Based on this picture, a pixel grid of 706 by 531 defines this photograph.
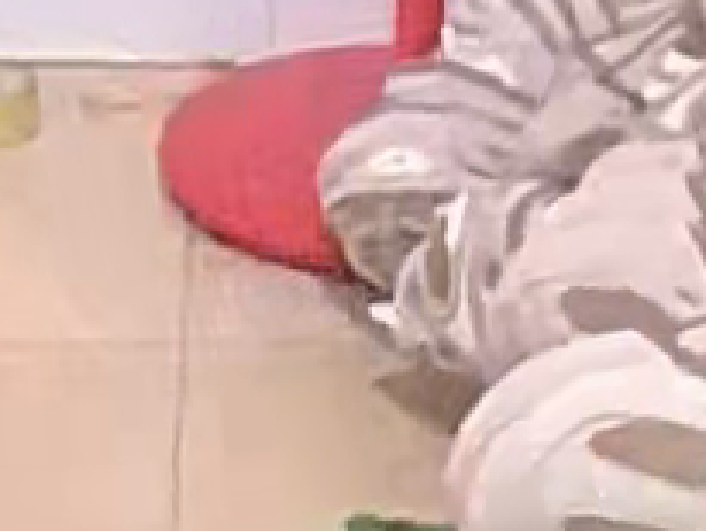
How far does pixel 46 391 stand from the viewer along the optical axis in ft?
6.028

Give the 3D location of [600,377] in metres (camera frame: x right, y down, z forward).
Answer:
(0.088, 0.040, 0.784)

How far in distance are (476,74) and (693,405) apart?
988mm

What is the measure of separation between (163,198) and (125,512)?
345 mm

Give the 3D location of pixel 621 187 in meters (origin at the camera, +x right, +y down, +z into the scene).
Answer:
(0.113, -0.033, 0.928)

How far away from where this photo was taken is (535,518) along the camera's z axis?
2.397 ft

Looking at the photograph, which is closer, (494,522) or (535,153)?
(494,522)

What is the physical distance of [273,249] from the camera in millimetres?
1920

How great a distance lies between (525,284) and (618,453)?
13.4cm

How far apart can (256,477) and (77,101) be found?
2.208ft

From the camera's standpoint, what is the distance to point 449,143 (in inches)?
63.72

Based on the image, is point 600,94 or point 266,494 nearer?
point 600,94

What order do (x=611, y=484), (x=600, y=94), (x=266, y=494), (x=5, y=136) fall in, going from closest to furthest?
(x=611, y=484) < (x=600, y=94) < (x=266, y=494) < (x=5, y=136)

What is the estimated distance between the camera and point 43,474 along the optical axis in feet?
6.139

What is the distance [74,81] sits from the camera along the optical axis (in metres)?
2.396

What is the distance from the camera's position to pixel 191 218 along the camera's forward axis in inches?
79.83

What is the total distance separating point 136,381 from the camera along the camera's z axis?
181.3 cm

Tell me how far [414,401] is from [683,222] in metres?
0.820

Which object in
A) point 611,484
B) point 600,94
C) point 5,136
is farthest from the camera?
point 5,136

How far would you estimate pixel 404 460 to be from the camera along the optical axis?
169.9cm

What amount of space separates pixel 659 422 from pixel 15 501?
1205mm

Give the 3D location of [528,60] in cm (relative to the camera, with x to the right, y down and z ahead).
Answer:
(13.8, -16.1, 174.5)
